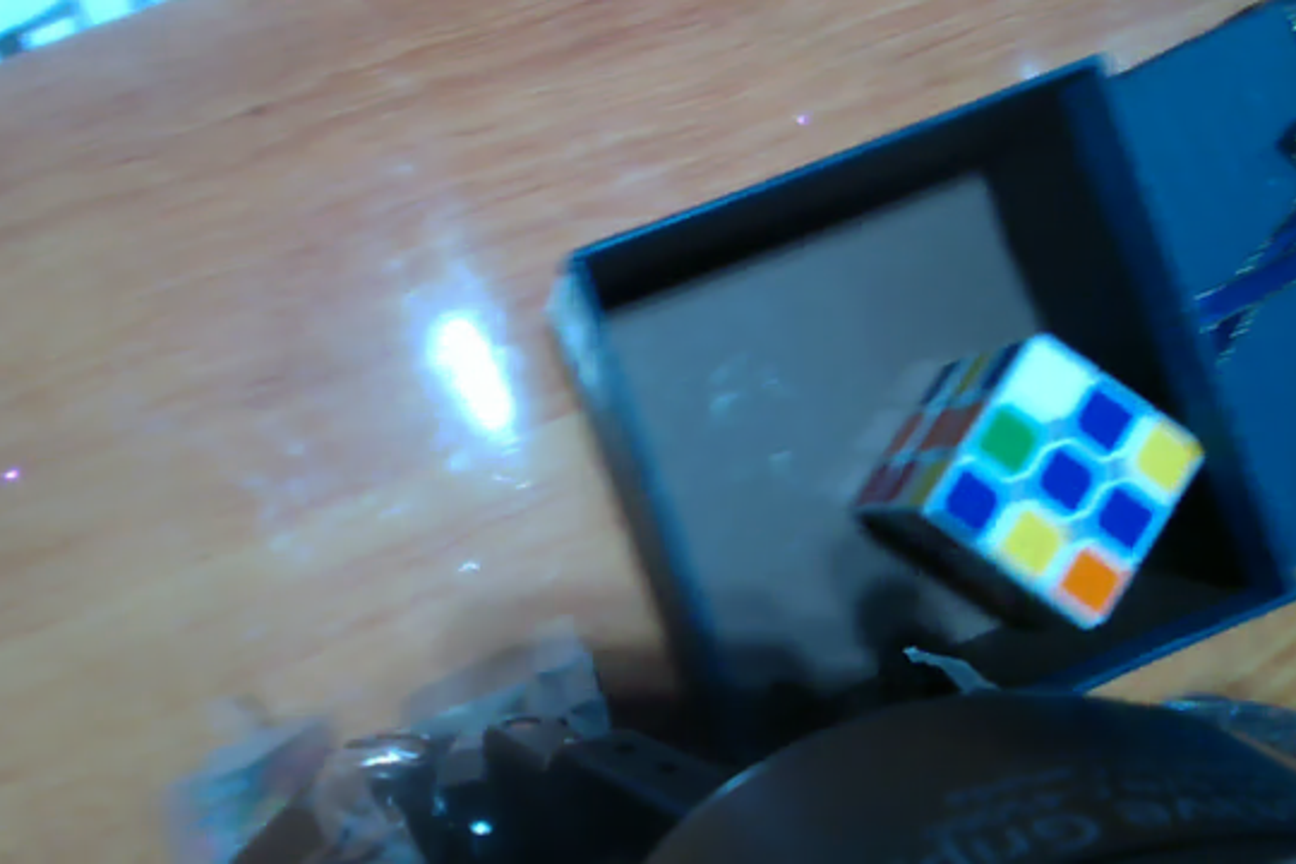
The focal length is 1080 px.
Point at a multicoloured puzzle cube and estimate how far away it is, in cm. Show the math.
Position in the image: (1033, 471)
Edge pixels: (920, 404), (1151, 546)
Apparent size = sqrt((1151 - 920)**2 + (546 - 404)**2) = 271 px
Actual size ~ 7.4 cm
Distance from the camera = focal length * actual size / apparent size = 1080 * 7.4 / 271 = 29.5 cm
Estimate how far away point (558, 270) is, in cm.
33.7
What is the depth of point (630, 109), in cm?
34.2
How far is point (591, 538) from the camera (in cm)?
33.2
